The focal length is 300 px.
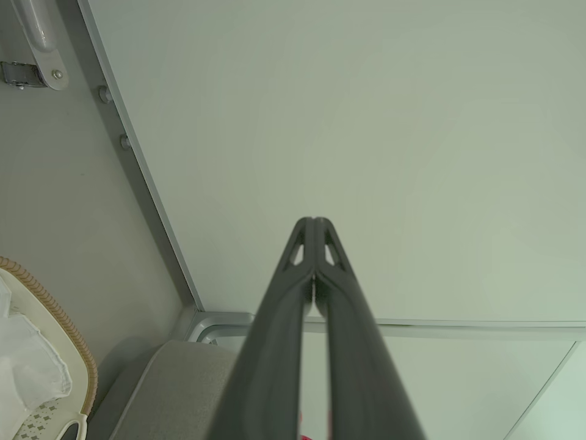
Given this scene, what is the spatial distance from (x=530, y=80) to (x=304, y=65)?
376 mm

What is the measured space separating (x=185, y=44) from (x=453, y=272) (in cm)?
75.8

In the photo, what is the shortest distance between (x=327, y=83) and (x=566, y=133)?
43.1 centimetres

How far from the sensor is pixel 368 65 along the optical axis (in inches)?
19.59

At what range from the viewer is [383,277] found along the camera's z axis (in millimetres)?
768

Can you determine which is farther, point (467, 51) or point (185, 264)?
point (185, 264)

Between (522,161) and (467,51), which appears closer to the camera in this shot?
(467,51)

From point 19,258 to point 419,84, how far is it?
0.720 m

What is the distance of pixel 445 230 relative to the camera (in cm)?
65.1

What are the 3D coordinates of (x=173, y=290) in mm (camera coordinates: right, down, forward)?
(-357, 211, 908)

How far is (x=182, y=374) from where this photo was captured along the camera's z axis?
64.1 cm

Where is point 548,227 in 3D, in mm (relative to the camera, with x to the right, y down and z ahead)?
(538, 15, 590)

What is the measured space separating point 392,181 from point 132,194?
24.25 inches

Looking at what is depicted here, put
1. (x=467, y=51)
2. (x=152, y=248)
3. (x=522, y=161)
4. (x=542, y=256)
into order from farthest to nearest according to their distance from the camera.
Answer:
(x=152, y=248)
(x=542, y=256)
(x=522, y=161)
(x=467, y=51)

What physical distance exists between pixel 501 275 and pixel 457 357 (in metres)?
0.336

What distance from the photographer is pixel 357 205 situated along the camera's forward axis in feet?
2.163

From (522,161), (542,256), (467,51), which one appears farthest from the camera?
(542,256)

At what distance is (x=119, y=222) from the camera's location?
697 millimetres

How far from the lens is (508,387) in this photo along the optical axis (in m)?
0.915

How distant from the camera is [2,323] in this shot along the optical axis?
14.51 inches

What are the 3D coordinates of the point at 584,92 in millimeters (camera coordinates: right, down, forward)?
(478, -208, 439)

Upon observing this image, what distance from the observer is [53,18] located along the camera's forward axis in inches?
20.11

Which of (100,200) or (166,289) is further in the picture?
(166,289)
